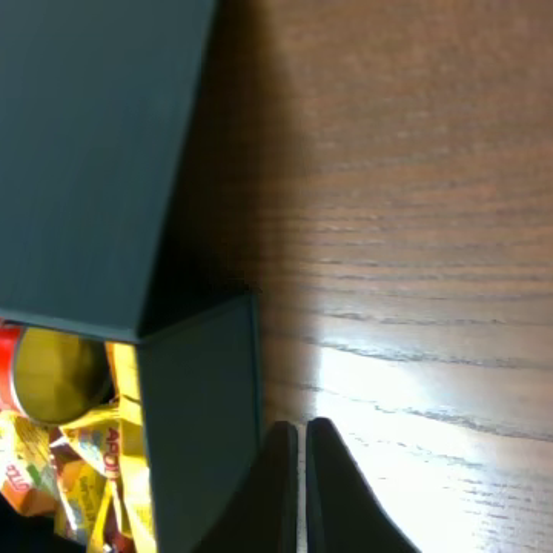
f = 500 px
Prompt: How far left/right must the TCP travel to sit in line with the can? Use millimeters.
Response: For the can: 141 millimetres left.

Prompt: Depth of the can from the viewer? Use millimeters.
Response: Estimated at 236 millimetres.

